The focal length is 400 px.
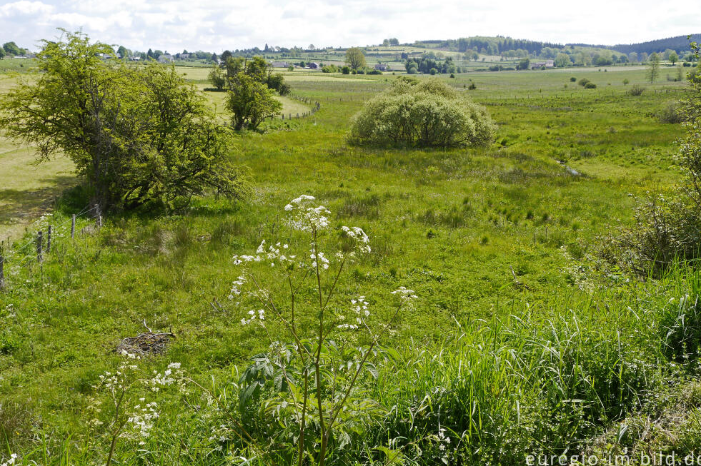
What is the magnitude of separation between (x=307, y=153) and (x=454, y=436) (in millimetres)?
27804

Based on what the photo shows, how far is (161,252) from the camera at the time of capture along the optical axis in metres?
13.8

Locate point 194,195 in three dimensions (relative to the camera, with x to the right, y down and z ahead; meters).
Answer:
(-7.97, -1.91, 20.66)

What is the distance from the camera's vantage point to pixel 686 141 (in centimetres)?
1101

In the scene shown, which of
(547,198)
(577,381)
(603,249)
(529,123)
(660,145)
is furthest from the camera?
(529,123)

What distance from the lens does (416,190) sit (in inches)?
861

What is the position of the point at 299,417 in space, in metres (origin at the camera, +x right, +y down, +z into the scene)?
(-0.44, 1.58, 3.48)

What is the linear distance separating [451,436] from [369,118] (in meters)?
33.4

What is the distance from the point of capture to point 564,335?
215 inches

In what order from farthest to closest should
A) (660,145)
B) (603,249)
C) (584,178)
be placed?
(660,145) → (584,178) → (603,249)

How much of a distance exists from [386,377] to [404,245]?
9.72 meters

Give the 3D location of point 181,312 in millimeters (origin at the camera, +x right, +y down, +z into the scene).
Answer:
(-4373, 2053, 10494)

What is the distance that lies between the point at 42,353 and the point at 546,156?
106 ft

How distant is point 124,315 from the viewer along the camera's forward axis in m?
10.2

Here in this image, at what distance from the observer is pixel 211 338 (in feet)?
31.0

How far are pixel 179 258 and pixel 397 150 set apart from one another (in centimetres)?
2235

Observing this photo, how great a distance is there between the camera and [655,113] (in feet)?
167

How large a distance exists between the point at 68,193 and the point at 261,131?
2418 cm

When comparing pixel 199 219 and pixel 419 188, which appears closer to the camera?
pixel 199 219

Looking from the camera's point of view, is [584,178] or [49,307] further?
[584,178]

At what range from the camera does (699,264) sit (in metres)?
7.49

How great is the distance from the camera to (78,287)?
11296mm

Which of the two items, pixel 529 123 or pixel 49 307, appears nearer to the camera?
pixel 49 307
